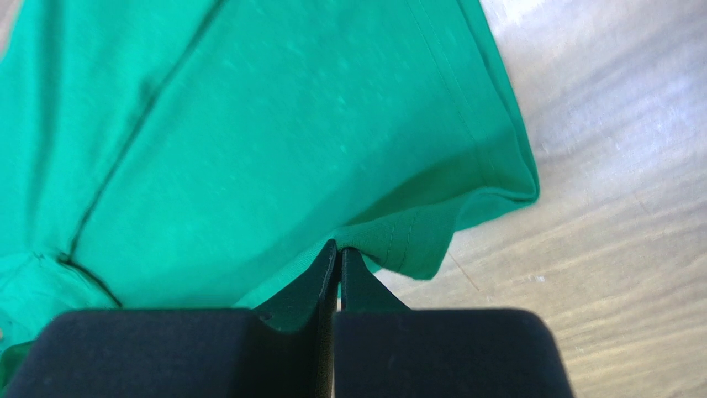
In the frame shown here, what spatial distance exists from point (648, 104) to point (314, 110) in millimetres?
156

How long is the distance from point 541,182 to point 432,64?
0.079m

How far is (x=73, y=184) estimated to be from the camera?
11.26 inches

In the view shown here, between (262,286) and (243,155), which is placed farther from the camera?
(262,286)

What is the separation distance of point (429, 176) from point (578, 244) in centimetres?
8.2

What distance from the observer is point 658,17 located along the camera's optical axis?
0.140 m

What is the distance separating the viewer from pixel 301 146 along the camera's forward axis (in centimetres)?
21.2

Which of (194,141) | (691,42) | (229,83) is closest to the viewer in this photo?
(691,42)

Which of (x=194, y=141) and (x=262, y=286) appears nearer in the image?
(x=194, y=141)

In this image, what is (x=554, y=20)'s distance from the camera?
0.151 meters

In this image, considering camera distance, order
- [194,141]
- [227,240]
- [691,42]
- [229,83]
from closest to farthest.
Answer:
[691,42]
[229,83]
[194,141]
[227,240]

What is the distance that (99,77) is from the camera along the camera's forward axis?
0.236 m

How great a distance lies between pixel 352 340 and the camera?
0.106ft

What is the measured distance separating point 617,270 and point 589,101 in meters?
0.087

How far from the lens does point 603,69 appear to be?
5.97 inches

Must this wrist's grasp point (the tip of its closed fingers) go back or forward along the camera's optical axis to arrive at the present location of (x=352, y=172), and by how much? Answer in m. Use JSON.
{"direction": "forward", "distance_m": 0.058}

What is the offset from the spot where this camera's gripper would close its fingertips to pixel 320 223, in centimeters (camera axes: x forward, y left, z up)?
(7.9, 1.6, 0.6)

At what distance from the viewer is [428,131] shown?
18.5 centimetres

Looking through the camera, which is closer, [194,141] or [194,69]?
[194,69]

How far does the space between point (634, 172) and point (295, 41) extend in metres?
0.176

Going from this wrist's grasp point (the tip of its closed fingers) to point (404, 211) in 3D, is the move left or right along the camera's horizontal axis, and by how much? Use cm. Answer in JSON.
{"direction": "right", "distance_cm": 3.1}

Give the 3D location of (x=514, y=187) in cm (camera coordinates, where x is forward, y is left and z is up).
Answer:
(17.7, -7.9, 0.7)

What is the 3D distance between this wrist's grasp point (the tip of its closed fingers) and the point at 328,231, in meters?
0.079

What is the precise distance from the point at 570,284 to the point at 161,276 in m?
0.296

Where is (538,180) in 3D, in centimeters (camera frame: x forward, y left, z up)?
(17.4, -8.9, 1.0)

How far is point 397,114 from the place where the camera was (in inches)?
7.34

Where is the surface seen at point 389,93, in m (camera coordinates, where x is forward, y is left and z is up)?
(0.184, -0.018, 0.055)
